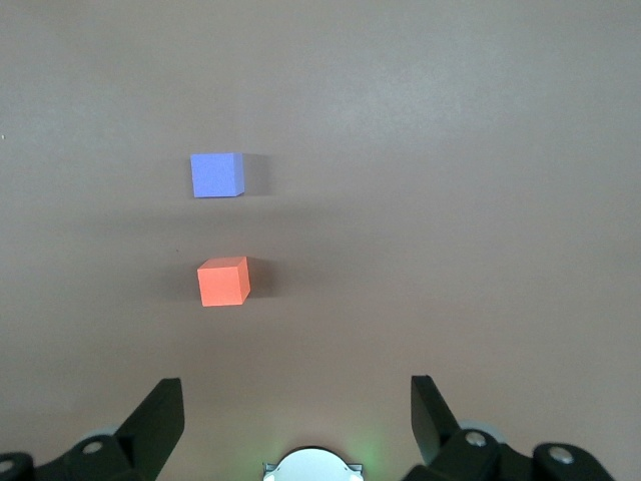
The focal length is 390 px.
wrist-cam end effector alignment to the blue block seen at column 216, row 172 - Left 0.134 m, then up 0.112 m
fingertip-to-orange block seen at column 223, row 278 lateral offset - Left 0.134 m
